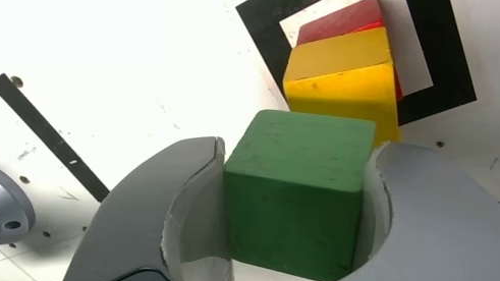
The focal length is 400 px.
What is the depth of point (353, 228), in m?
0.104
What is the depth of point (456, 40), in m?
0.203
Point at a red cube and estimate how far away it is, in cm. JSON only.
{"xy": [344, 20], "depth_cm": 19.0}
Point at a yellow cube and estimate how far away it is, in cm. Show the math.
Position in the image: (344, 83)
Opposite edges: (289, 105), (394, 83)
Apparent size = √((394 - 289)² + (105 - 83)²) = 107 px
Physical size ≈ 4.0 cm
Distance from the camera = focal length · physical size / apparent size = 400 · 4.0 / 107 = 15.0 cm
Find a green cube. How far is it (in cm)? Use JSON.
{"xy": [302, 190], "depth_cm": 10.3}
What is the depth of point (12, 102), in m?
0.296
